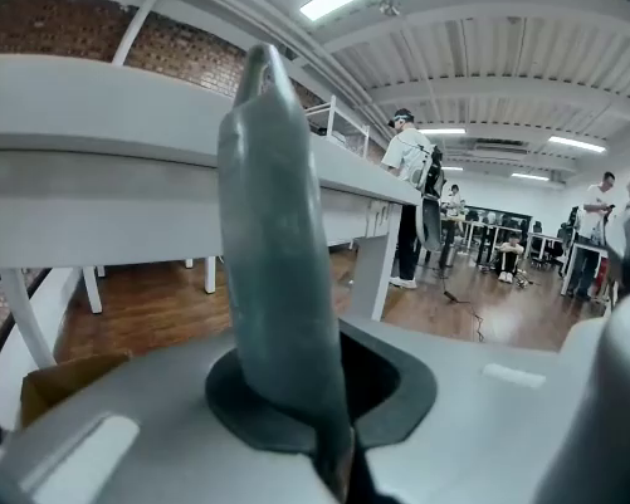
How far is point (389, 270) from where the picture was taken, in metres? 0.310 m
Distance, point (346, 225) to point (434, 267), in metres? 2.845 m
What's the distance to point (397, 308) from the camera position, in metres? 1.360 m
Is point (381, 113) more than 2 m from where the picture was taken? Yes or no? yes
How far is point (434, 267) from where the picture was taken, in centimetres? 248.2 cm
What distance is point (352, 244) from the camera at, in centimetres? 304.4 cm
